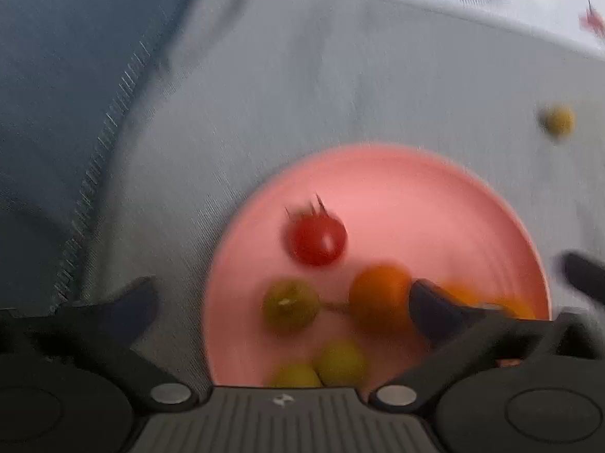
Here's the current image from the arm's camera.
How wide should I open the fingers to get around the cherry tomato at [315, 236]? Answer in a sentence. I'd say 3.3 cm.
